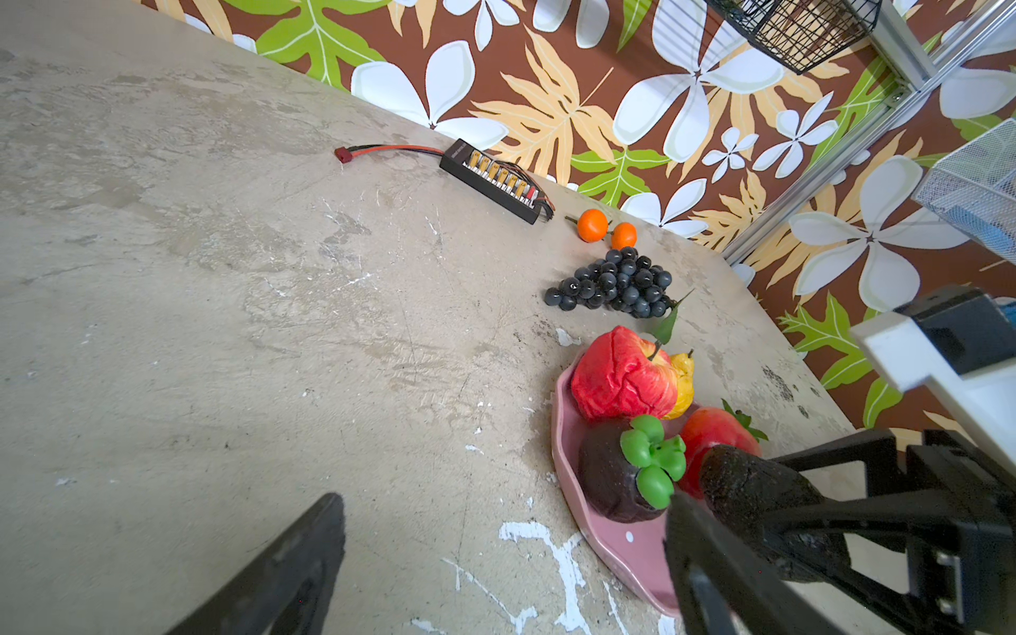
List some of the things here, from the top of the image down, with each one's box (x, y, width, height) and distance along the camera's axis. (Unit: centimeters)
black charging board: [440, 139, 111, 85]; 44.1 cm
small orange fruit: [577, 208, 32, 34]; 49.0 cm
small orange fruit: [611, 222, 27, 28]; 51.0 cm
red apple: [571, 326, 108, 99]; 25.1 cm
pink plate: [551, 355, 146, 262]; 23.5 cm
red tomato: [678, 407, 83, 92]; 29.0 cm

